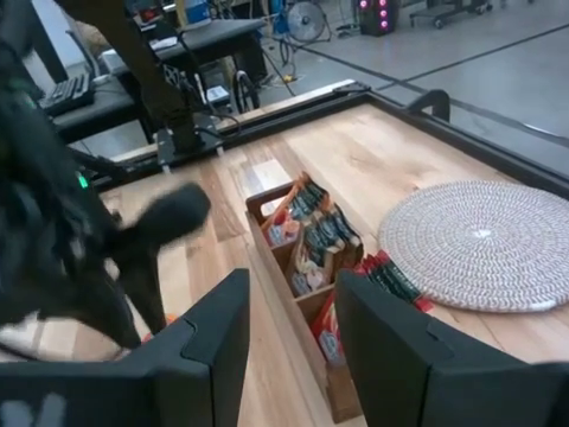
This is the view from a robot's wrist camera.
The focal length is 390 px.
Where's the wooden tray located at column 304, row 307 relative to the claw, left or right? right
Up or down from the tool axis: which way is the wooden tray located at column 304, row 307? down
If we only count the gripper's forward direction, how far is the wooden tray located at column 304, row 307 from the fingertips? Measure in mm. 174
